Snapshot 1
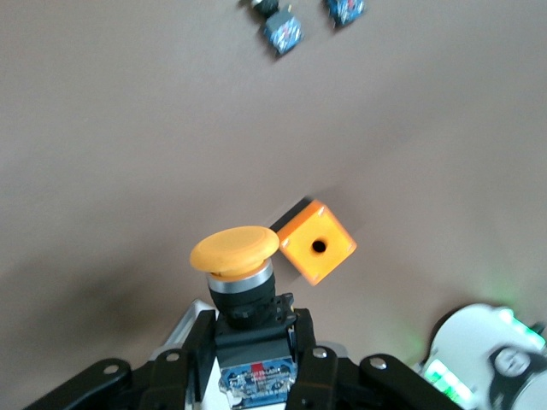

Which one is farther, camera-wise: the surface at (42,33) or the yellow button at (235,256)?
the surface at (42,33)
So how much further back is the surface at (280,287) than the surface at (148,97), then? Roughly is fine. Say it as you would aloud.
ten centimetres
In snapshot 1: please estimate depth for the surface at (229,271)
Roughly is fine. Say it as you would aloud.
fourteen centimetres
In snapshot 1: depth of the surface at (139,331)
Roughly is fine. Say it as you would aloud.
forty-five centimetres
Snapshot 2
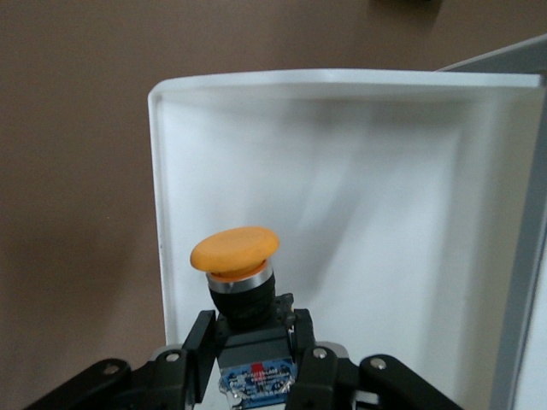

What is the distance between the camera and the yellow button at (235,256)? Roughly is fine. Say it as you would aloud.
fourteen centimetres
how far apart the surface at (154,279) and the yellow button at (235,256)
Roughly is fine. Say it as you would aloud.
thirty-two centimetres
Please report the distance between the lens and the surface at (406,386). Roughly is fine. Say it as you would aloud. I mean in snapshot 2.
ten centimetres
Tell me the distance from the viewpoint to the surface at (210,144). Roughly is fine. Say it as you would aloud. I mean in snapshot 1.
forty-two centimetres
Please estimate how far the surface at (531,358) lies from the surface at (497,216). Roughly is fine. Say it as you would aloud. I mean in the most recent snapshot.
six centimetres
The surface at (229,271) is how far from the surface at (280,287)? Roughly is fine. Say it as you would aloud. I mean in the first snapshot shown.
thirty-six centimetres
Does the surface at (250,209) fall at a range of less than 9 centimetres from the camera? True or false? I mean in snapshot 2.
false
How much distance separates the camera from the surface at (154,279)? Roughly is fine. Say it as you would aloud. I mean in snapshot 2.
forty-two centimetres
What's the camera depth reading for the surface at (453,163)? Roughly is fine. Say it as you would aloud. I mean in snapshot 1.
fifty-one centimetres
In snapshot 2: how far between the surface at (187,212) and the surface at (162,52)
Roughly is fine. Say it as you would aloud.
twenty-six centimetres
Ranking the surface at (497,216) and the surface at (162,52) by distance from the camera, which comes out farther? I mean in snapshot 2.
the surface at (162,52)
